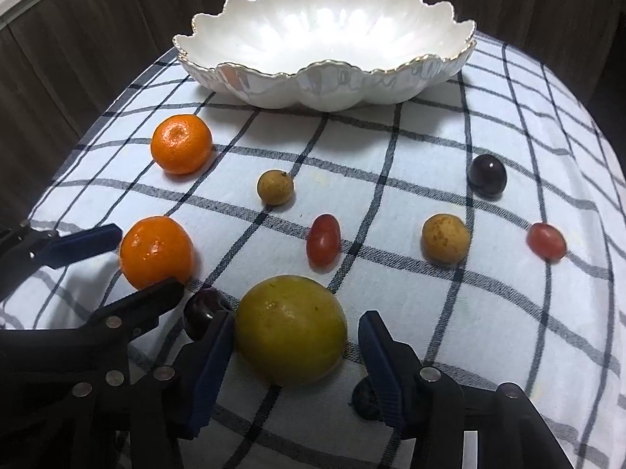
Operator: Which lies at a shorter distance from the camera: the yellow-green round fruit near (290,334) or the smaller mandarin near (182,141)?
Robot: The yellow-green round fruit, by the look of it.
